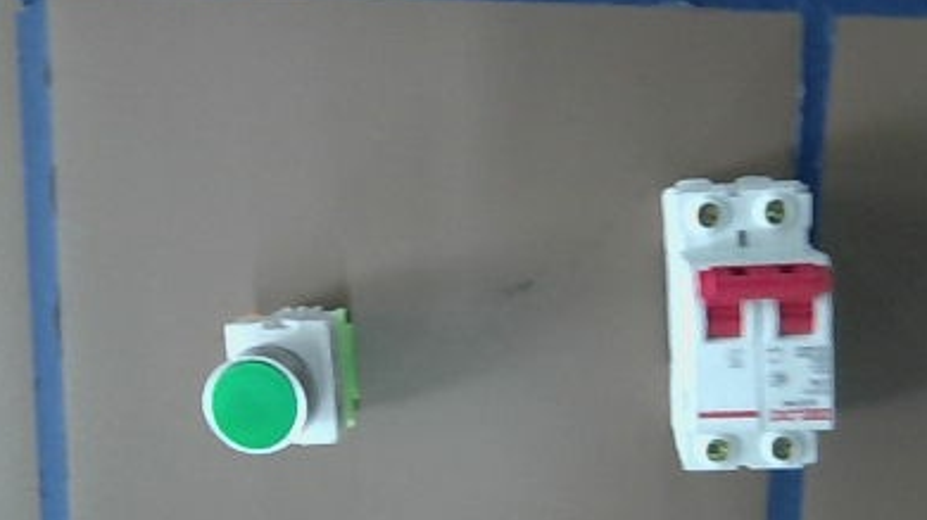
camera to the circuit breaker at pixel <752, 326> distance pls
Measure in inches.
12 in
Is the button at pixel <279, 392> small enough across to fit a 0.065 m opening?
yes
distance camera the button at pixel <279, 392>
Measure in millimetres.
289 mm
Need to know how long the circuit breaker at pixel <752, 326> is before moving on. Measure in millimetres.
81 mm
